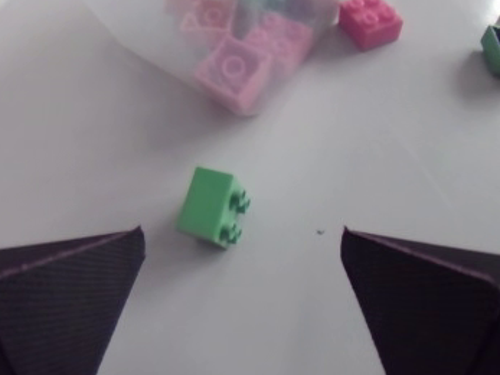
Q1. To bring the bright green brick seen at (218, 199) horizontally closer to the pink brick seen at (368, 19), is moving it leftward in the image the wrong way?
A1. yes

Q2. If something is placed just left of the pink brick seen at (368, 19) in the picture, is it on the side of the pink brick seen at (368, 19) that faces the bright green brick seen at (218, 199)?
A2. yes

Q3. Picture a shutter sliding up over the image from the bottom. Which gets covered first: the pink brick seen at (368, 19) or the bright green brick seen at (218, 199)?
A3. the bright green brick

Q4. If you swept your eyes up from the bottom edge of the picture, which of the pink brick seen at (368, 19) or the bright green brick seen at (218, 199) would you come to first?
A4. the bright green brick

